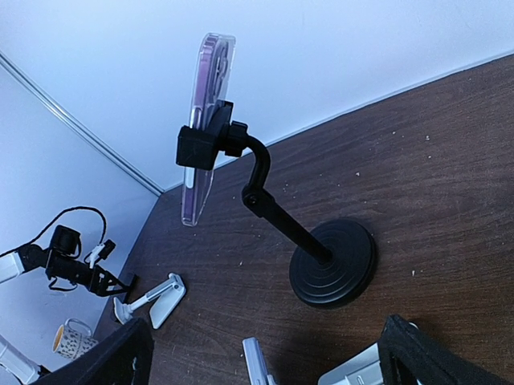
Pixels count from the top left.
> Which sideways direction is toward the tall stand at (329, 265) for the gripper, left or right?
right
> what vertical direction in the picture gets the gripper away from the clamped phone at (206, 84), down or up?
down
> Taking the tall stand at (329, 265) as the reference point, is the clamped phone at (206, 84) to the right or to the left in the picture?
left
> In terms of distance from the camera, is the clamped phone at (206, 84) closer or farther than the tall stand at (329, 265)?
closer
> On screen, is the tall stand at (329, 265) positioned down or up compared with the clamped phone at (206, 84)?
down
